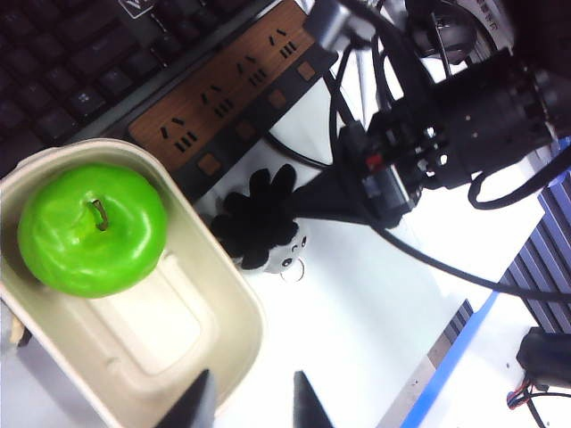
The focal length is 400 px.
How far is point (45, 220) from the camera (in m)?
0.21
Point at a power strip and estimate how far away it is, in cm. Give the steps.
Pixel: (209, 120)
Edges: (206, 62), (266, 129)
Span in the image = sqrt((266 - 206)^2 + (129 - 62)^2) = 90 px
Real span ≈ 6.7 cm
Depth = focal length * real span / span in the image = 400 * 6.7 / 90 = 29.8 cm
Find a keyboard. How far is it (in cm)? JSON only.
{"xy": [82, 61], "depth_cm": 25.8}
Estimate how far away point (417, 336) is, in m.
0.42
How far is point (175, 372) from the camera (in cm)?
29.1
